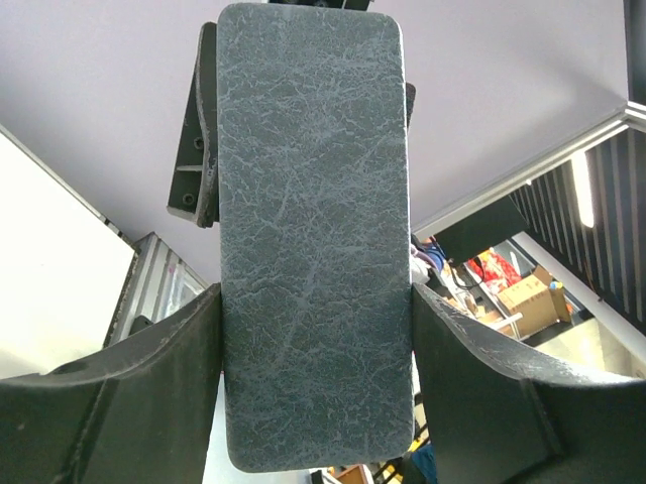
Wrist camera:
For this image, determine the depth of the point at x=462, y=430. In cm, please.

8.9cm

Depth-wise, the point at x=460, y=185 or the point at x=261, y=249: which comes first?

the point at x=261, y=249

Camera distance of the point at x=596, y=47 in cm?

72.7cm

I'm checking: the point at x=17, y=258 further than 100cm from the camera? Yes or no?

no

What's the depth of the point at x=126, y=55 in this frame in cm?

57.1cm

Compute the norm of the vector from the point at x=126, y=55 to the point at x=596, y=47. In cm, please.

81.4cm

camera to the point at x=66, y=425 distance pls
In cm, please.

5.3cm

